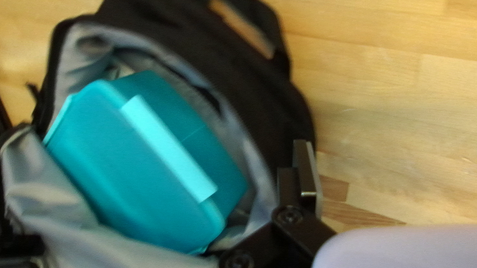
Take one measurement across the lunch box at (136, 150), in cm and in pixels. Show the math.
True size ≈ 17.9 cm
Endpoints: (88, 86), (208, 245)
Size in pixels = √((208 - 88)² + (245 - 86)²) = 199 px
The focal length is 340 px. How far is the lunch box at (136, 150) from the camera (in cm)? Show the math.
Depth = focal length × true size / size in pixels = 340 × 17.9 / 199 = 30.6 cm
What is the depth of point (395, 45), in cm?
26.2
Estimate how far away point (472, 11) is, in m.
0.230
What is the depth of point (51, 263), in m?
0.358
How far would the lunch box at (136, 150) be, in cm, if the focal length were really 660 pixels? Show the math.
Depth = focal length × true size / size in pixels = 660 × 17.9 / 199 = 59.4 cm
